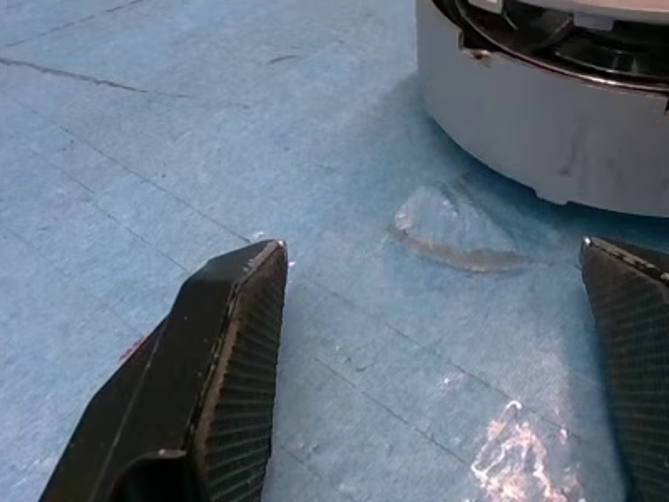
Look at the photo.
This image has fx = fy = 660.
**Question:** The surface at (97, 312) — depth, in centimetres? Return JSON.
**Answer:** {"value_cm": 11.6}

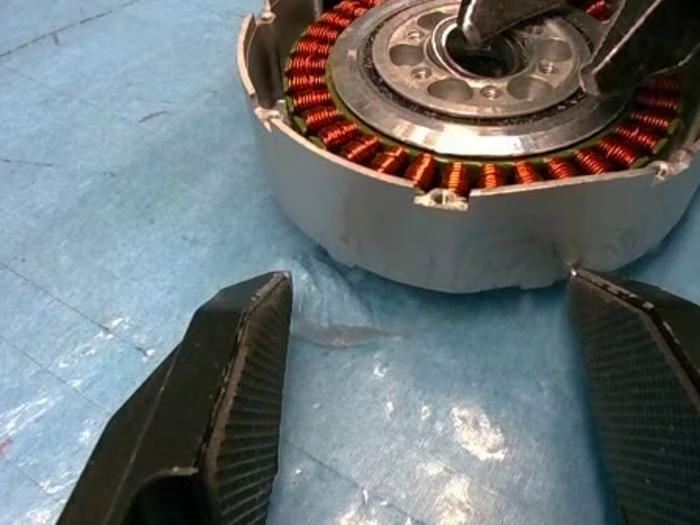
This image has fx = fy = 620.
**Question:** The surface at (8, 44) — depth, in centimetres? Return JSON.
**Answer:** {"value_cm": 18.1}

